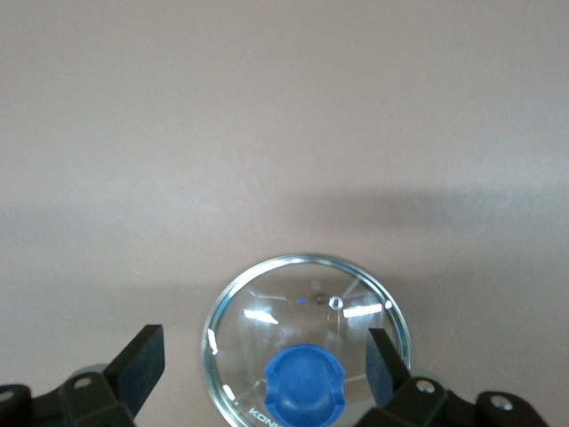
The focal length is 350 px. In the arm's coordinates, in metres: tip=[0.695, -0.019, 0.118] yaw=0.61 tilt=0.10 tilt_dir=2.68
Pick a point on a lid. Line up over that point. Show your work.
Lid: at (285, 333)
Going straight down, the gripper lands at: (282, 293)
Error right in the image ~ 0.002 m
Error up in the image ~ -0.033 m
Image right, in the arm's axes = (cos(yaw), sin(yaw)) = (cos(0.61), sin(0.61)) = (0.820, 0.573)
Image up, in the arm's axes = (-sin(yaw), cos(yaw)) = (-0.573, 0.820)
Move = error right * image right + error up * image up = 0.002 * (0.820, 0.573) + (-0.033) * (-0.573, 0.820) = (0.021, -0.026) m
Goal = tip + move = (0.695, -0.019) + (0.021, -0.026) = (0.716, -0.045) m
Distance to move = sqrt(0.021**2 + (-0.026)**2) = 0.033 m
Lined up already (within 0.02 m)? 0.033 >= 0.02, so no
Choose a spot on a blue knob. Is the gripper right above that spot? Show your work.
Blue knob: at (305, 374)
Going straight down, the gripper lands at: (282, 293)
Error right in the image ~ 0.018 m
Error up in the image ~ -0.043 m
Image right, in the arm's axes = (cos(yaw), sin(yaw)) = (cos(0.61), sin(0.61)) = (0.820, 0.573)
Image up, in the arm's axes = (-sin(yaw), cos(yaw)) = (-0.573, 0.820)
Move = error right * image right + error up * image up = 0.018 * (0.820, 0.573) + (-0.043) * (-0.573, 0.820) = (0.039, -0.025) m
Goal = tip + move = (0.695, -0.019) + (0.039, -0.025) = (0.734, -0.044) m
Distance to move = sqrt(0.039**2 + (-0.025)**2) = 0.046 m
Lined up (within 0.02 m)? 0.046 >= 0.02, so no
